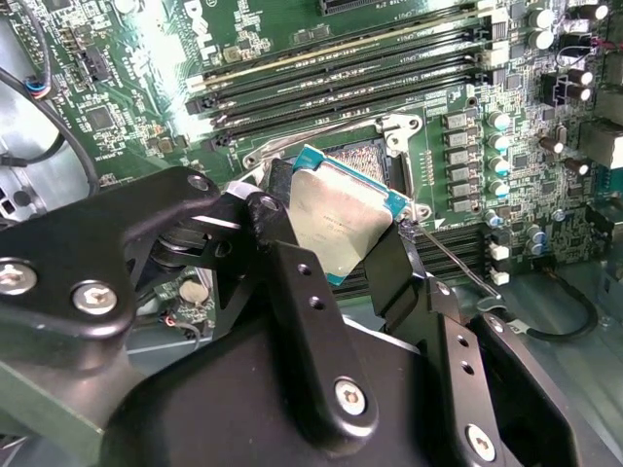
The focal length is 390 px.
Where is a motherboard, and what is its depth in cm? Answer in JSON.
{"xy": [455, 101], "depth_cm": 20.6}
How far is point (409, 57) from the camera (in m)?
0.19
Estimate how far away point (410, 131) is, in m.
0.21
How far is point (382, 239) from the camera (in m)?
0.15
